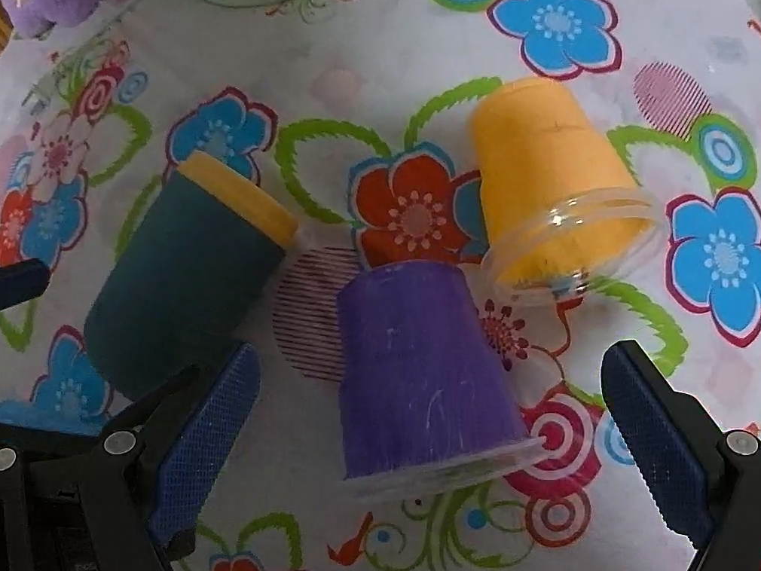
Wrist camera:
If the orange cup at (565, 208) were spun around to face directly toward the purple cup at (431, 419), which side of the picture would it be facing, right or left? left
After a left-right flip of the picture, where would the orange cup at (565, 208) sit relative to the purple cup at (431, 419): left or right? left
